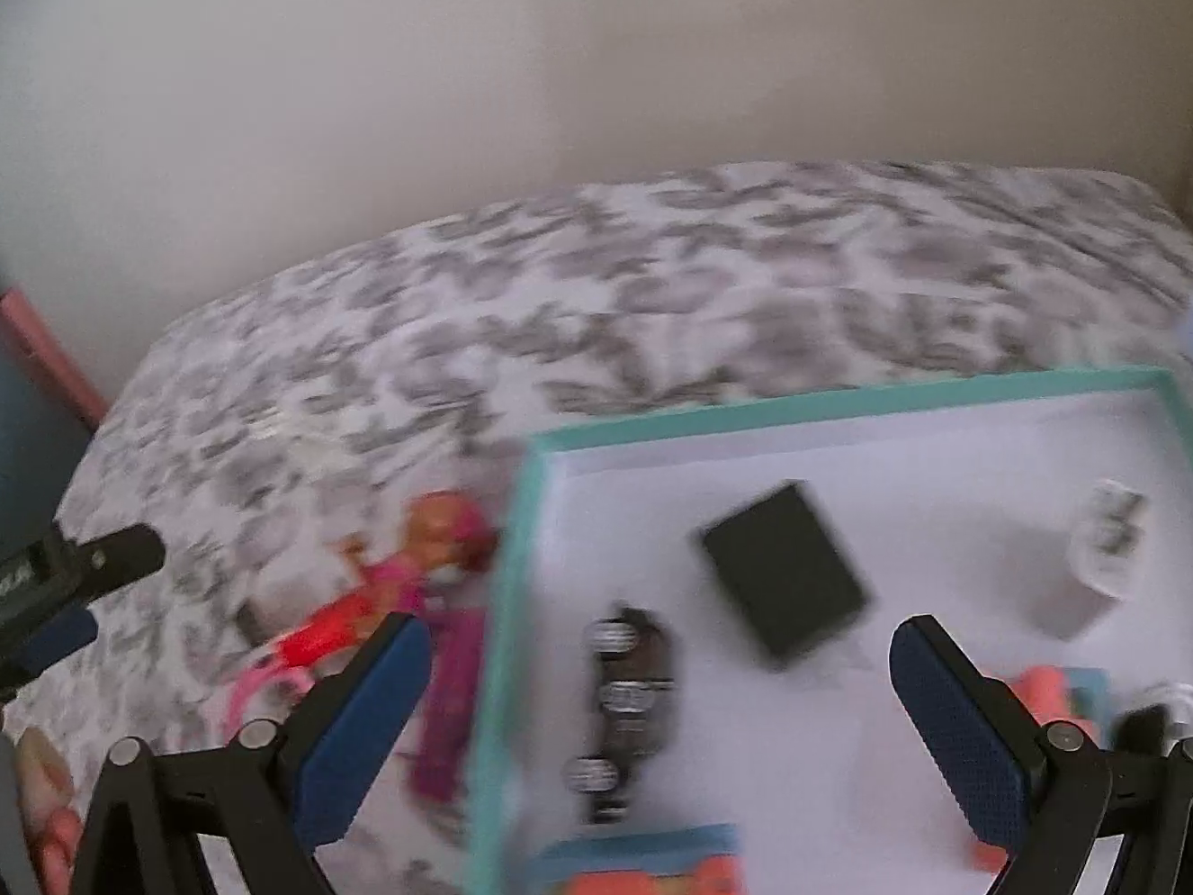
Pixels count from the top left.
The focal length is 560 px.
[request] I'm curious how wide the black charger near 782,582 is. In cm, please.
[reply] 4.0 cm
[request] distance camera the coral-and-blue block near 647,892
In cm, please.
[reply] 12.3 cm
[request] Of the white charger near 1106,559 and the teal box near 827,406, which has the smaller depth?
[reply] the white charger
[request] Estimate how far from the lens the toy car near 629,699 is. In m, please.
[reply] 0.153 m
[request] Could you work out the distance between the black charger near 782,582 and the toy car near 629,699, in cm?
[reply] 5.9 cm
